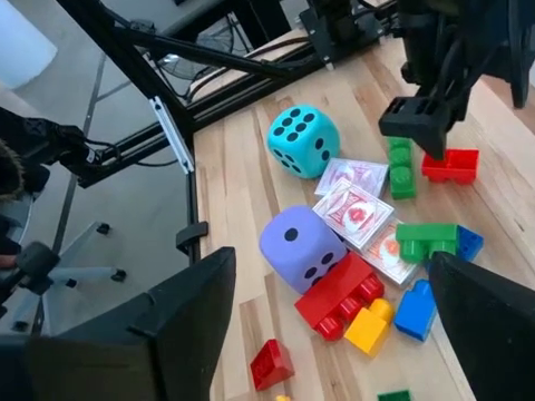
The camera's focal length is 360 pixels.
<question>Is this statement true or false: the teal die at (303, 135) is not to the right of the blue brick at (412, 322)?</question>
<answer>true</answer>
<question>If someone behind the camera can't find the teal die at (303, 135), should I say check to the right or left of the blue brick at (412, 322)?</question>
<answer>left</answer>
